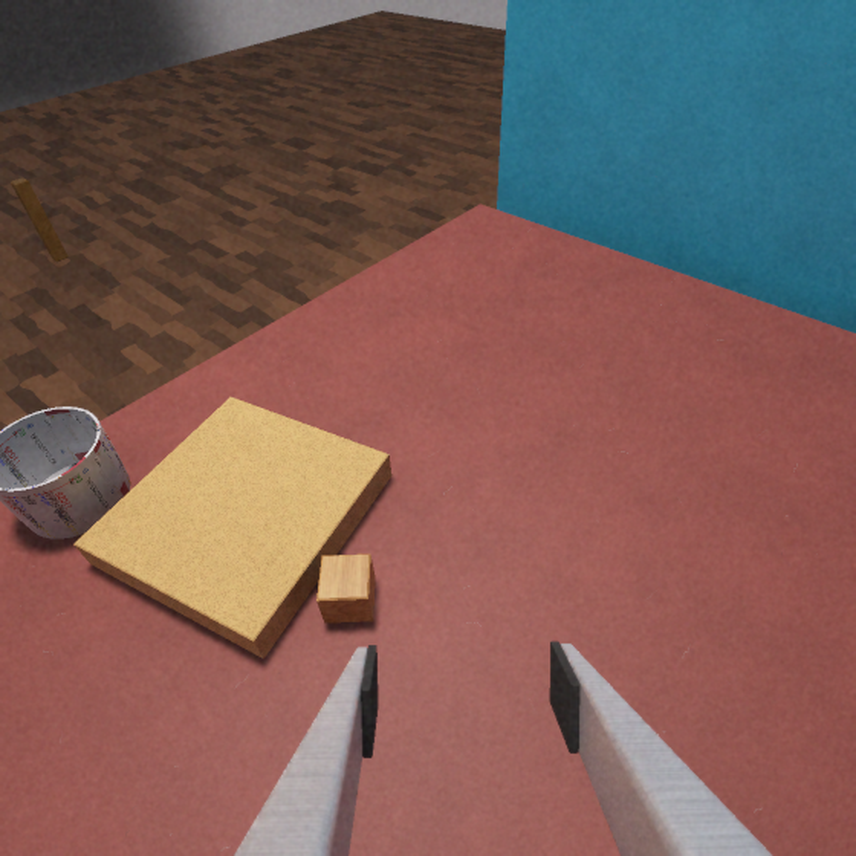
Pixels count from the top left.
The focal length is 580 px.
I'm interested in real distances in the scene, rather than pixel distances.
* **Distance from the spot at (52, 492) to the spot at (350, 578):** 19.1 cm
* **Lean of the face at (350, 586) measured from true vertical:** 90 deg
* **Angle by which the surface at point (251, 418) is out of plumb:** 90 deg
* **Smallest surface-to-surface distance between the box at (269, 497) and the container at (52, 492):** 1.5 cm
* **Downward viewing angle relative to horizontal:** 46 deg
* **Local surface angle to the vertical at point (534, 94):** 0 deg
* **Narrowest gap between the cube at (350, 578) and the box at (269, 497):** 0.5 cm
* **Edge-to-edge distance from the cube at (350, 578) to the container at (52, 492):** 15.9 cm
